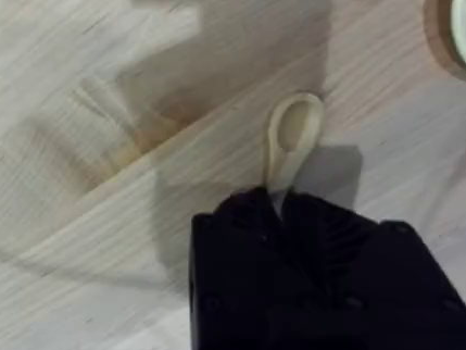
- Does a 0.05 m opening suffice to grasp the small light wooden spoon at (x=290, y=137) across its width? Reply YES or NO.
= YES
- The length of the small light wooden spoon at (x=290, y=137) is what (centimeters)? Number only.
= 5.2
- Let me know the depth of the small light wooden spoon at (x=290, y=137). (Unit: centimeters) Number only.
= 19.3
